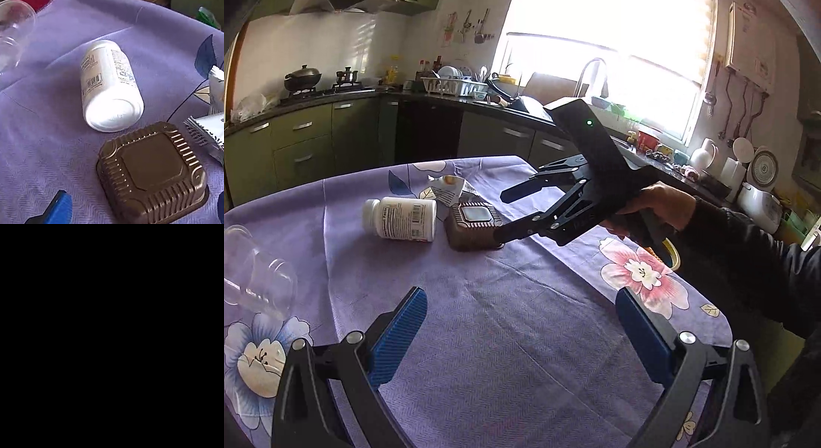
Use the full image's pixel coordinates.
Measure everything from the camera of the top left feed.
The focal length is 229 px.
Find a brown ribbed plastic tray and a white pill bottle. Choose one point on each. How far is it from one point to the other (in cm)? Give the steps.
Brown ribbed plastic tray: at (152, 176), depth: about 13.2 cm
White pill bottle: at (109, 85), depth: about 15.9 cm
Offset in the image plane: about 6.7 cm
Depth offset = 15.9 - 13.2 = 2.7 cm
Total distance = sqrt(offset in the image plane^2 + depth offset^2) = sqrt(6.7^2 + 2.7^2) = 7.2 cm
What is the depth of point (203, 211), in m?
0.144
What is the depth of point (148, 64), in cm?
23.6
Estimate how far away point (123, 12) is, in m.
0.298
